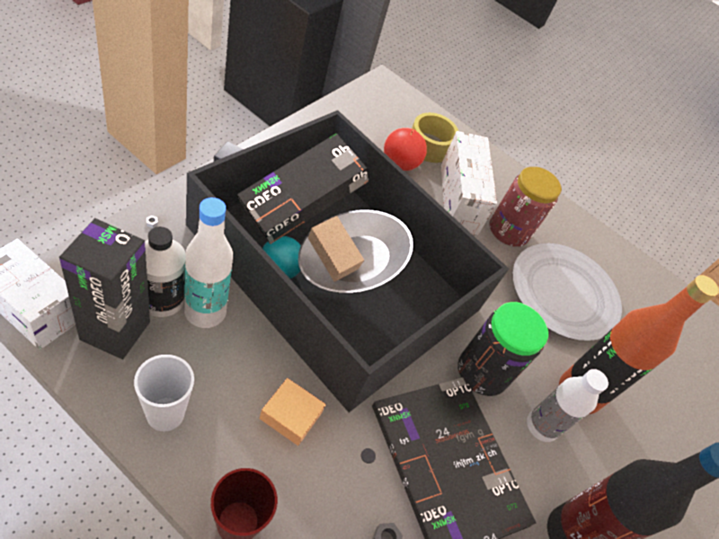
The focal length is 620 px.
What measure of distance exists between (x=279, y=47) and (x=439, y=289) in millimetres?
1507

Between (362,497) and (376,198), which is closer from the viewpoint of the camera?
(362,497)

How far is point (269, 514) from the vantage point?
70.6 cm

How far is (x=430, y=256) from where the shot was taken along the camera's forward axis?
1057 millimetres

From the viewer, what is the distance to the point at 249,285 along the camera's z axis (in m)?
0.928

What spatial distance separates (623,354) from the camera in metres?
0.849

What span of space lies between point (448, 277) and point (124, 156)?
1614 mm

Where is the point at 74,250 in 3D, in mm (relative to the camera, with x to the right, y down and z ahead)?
(-324, -22, 709)

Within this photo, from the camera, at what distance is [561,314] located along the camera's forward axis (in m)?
1.071

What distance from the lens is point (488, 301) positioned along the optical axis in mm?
1056

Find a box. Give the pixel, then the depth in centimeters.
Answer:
(107, 287), 71.2 centimeters

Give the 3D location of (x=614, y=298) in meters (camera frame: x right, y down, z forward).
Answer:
(0.453, 0.052, 1.109)

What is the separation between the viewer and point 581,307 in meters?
1.092

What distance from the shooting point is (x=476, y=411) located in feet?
2.978

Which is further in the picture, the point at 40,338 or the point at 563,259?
the point at 563,259

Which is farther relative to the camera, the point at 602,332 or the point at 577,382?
the point at 602,332

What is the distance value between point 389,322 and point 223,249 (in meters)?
0.311

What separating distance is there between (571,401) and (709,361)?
0.415 metres
